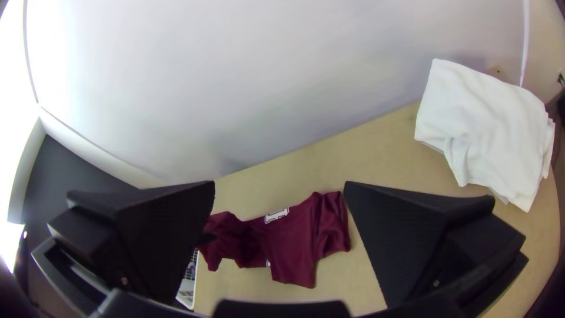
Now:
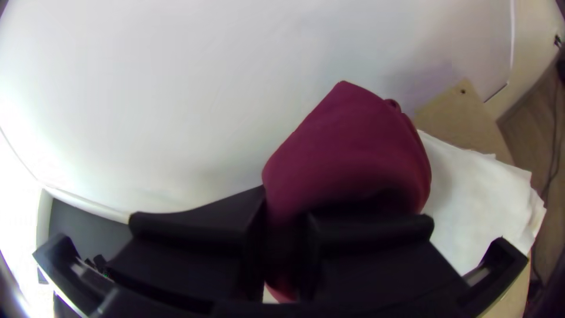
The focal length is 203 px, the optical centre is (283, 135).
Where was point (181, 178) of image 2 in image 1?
[237, 115]
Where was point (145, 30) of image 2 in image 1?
out of view
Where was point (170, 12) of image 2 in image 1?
out of view
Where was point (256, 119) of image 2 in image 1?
[358, 59]
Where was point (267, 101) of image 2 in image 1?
[375, 45]
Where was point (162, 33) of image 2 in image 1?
out of view
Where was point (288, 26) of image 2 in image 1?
out of view
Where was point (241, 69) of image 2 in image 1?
[373, 12]
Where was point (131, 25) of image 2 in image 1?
out of view
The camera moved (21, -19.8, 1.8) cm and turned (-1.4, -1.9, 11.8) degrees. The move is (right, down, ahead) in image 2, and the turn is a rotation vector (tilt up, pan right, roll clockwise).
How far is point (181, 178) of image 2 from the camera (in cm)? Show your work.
In image 1: (237, 115)
Lens distortion: too large to triangulate
Depth ~ 62.0 cm
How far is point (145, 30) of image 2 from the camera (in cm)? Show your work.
In image 1: out of view, so can't triangulate
Depth ~ 21.1 cm
